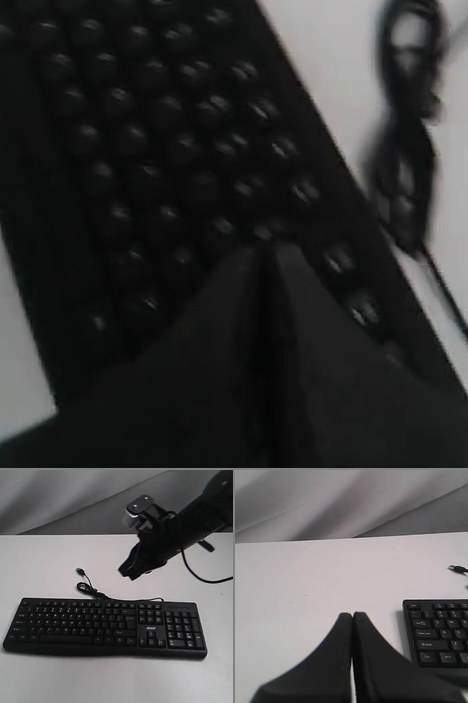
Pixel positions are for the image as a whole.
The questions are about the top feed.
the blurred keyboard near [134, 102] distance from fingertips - 18.3 centimeters.
